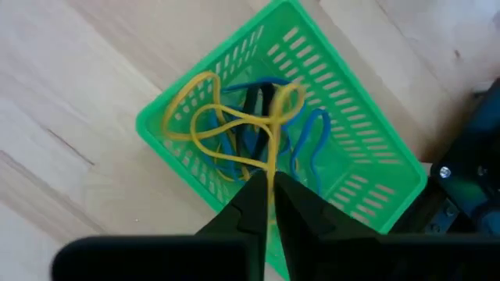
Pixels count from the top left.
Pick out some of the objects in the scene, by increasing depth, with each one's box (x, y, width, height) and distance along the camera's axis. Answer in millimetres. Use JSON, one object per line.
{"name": "blue cable", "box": [203, 112, 39, 71], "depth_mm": 175}
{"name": "black cable", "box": [236, 83, 39, 77], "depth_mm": 184}
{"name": "blue cable", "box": [222, 76, 69, 17], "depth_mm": 189}
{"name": "blue cable", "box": [290, 108, 41, 87], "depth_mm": 193}
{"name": "green plastic basket", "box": [137, 0, 290, 278], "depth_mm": 200}

